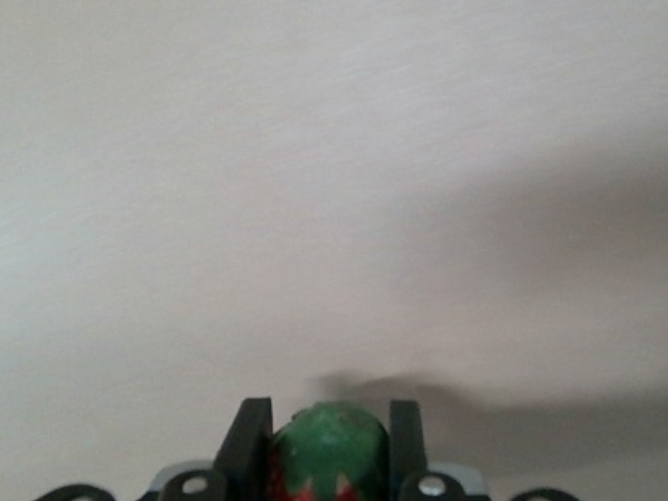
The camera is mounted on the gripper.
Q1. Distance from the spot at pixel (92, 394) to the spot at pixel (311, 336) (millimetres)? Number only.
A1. 83

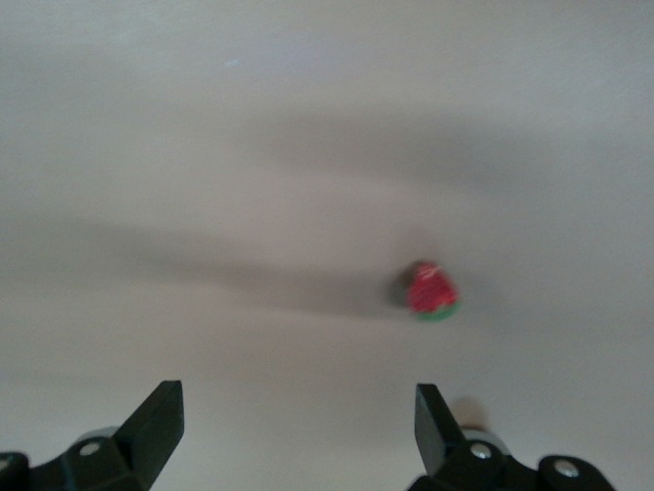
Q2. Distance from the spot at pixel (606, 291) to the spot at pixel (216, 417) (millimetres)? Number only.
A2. 307

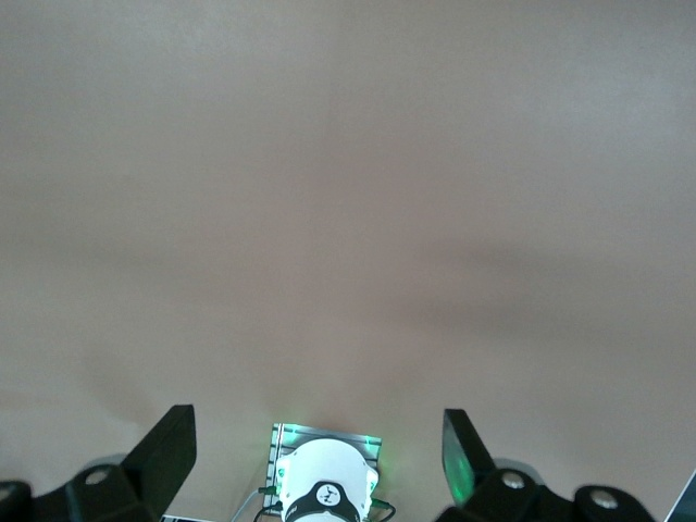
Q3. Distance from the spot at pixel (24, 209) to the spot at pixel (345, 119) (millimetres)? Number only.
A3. 498

